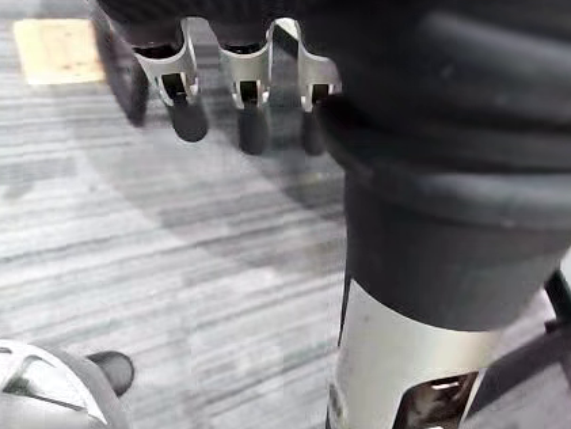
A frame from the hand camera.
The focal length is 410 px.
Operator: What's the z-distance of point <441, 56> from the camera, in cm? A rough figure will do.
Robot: 5
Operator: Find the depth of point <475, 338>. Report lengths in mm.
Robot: 77
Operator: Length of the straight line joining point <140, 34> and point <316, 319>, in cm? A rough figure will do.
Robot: 59
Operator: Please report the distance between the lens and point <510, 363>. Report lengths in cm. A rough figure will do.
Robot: 68
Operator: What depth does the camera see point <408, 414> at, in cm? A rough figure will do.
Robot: 9
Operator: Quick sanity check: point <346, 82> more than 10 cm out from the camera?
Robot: no
